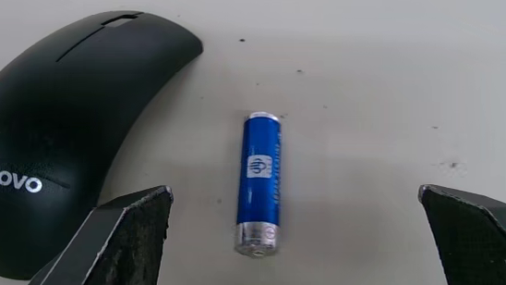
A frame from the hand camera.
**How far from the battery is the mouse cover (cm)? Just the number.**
6.6

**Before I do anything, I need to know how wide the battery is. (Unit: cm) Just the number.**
1.4

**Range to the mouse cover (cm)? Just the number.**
11.1

